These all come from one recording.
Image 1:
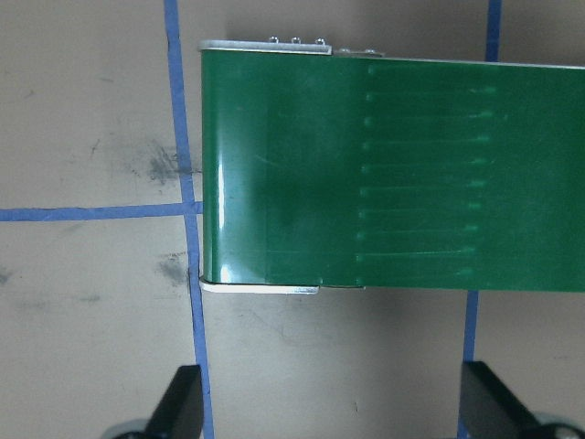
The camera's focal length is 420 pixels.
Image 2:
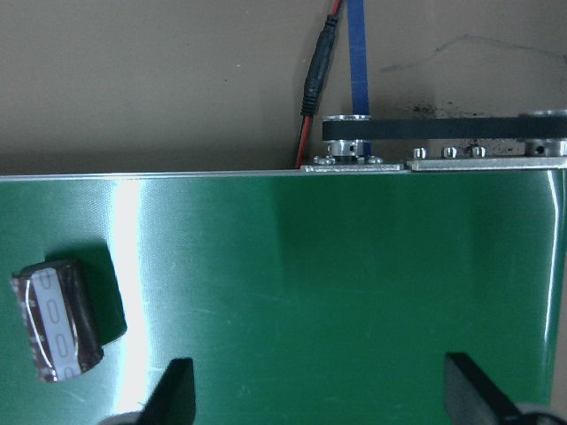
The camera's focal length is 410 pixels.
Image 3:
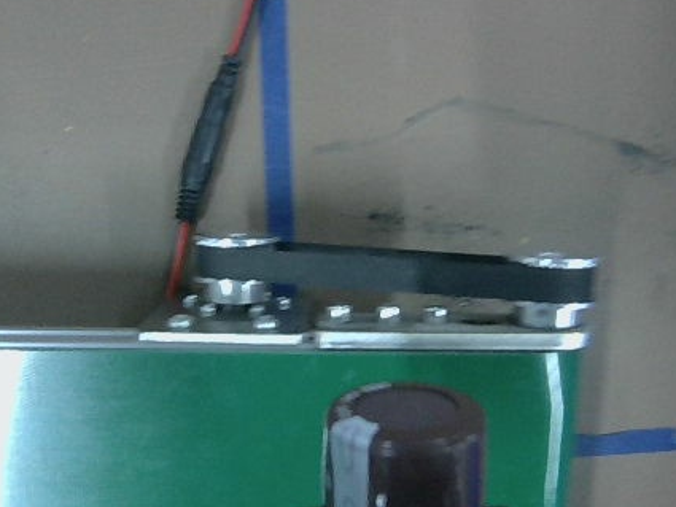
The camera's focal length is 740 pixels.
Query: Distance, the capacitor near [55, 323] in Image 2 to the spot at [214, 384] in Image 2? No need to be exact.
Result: 3 in.
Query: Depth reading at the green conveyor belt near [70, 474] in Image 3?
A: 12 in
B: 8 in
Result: B
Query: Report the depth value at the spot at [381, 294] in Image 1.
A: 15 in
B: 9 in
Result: A
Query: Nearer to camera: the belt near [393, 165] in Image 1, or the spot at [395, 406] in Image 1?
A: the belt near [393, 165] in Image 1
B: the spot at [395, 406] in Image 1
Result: A
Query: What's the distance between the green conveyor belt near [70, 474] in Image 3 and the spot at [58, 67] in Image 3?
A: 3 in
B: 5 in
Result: B
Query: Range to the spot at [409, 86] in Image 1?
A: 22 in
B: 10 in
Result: B
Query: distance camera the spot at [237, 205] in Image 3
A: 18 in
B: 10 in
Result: B
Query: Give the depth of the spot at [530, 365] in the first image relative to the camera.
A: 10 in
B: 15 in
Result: B
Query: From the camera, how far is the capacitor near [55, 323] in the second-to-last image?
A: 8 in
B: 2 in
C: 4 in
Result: A
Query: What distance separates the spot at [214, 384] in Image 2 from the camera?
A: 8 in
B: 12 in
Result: A
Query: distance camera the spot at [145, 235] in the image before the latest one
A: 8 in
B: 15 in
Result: A
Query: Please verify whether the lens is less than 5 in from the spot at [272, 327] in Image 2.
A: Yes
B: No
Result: B
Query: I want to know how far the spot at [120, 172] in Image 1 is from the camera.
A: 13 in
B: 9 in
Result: A
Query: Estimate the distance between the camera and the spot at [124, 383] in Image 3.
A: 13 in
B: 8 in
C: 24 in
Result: B
